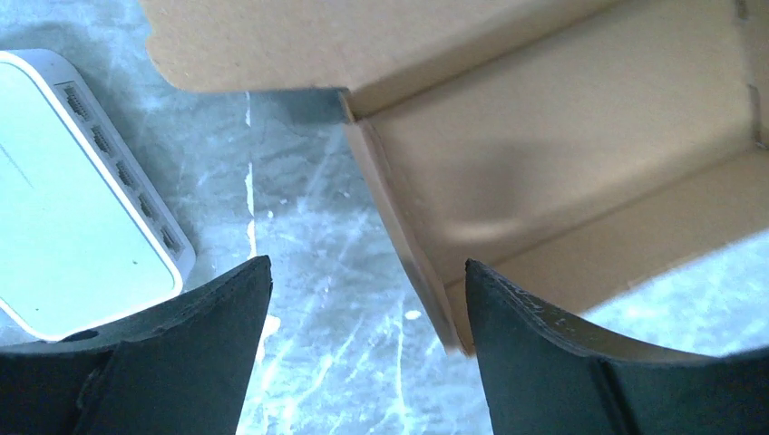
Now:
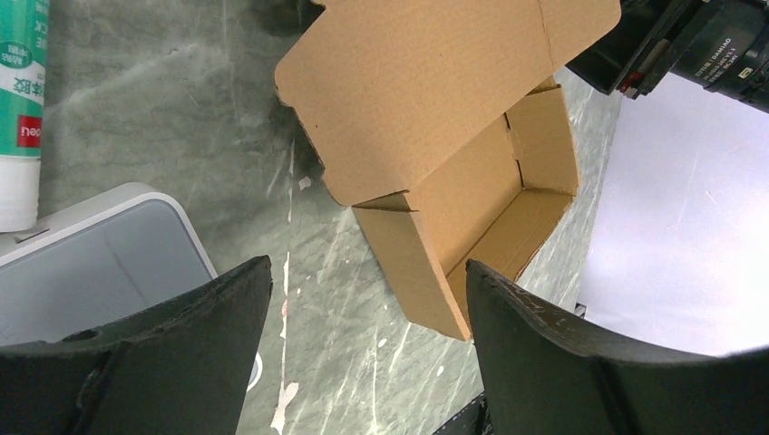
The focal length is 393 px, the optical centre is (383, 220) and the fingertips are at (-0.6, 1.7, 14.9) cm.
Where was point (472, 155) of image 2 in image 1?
[617, 65]
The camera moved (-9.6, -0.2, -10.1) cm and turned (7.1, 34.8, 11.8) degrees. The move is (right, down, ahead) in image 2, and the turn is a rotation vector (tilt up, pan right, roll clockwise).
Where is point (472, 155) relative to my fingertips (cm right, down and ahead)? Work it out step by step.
Match in image 1: (617, 65)
Lens distortion: small
Without the rotation = (617, 65) rotated by (-7.1, -34.8, -11.8) degrees = (328, 120)
Parallax in x = 328 - 472 = -144 px
Pixels from centre = 328 - 383 = -55 px
Depth = (focal length × move right - pixels from centre × move ahead) / parallax = (393 × (-9.6) - (-55) × (-10.1)) / (-144) = (-3772.8 - 555.5) / (-144) = -4328.3 / (-144) = 30.1 cm
Right of the camera = (x - centre x) × depth / focal length = (472 - 383) × 30.1 / 393 = 6.8 cm
Down from the camera = (y - centre y) × depth / focal length = (155 - 220) × 30.1 / 393 = -5.0 cm
Offset = (right, down, depth) - fingertips = (6.8, -5.0, 30.1) - (-0.6, 1.7, 14.9) = (7.4, -6.7, 15.2) cm
Is that point where the fingertips would close? no
